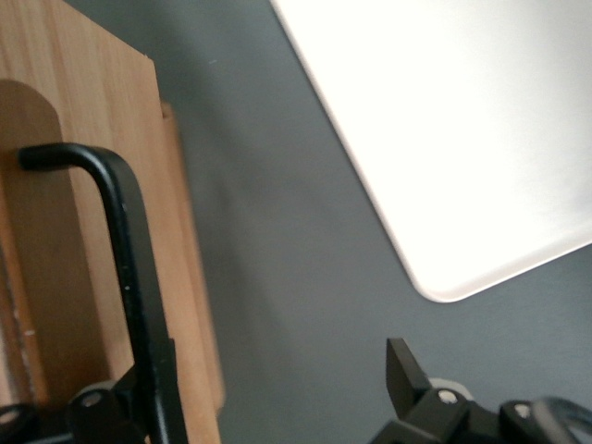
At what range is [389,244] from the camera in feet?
1.211

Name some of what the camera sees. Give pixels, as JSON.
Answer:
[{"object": "black wire handle", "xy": [129, 250]}]

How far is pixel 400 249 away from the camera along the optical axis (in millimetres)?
367

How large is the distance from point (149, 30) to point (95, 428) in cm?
39.9

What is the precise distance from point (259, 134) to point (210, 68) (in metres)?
0.085

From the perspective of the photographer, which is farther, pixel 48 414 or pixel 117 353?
pixel 117 353

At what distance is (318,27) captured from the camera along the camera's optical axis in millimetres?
351

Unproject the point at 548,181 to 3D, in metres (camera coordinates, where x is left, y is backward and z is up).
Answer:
(-0.242, -0.344, 0.040)

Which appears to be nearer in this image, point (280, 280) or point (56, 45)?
point (56, 45)

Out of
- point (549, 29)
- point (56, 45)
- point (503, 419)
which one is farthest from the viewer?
point (549, 29)

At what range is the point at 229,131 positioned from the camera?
1.230ft

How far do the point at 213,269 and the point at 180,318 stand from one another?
188 millimetres

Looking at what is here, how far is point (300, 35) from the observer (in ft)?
1.161

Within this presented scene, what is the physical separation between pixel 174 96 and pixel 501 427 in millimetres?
389

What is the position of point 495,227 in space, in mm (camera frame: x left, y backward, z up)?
(-195, -354, -5)

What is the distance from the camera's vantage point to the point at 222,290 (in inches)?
15.60

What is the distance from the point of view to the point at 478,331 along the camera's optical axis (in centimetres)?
36.9

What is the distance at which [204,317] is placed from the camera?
0.399 m
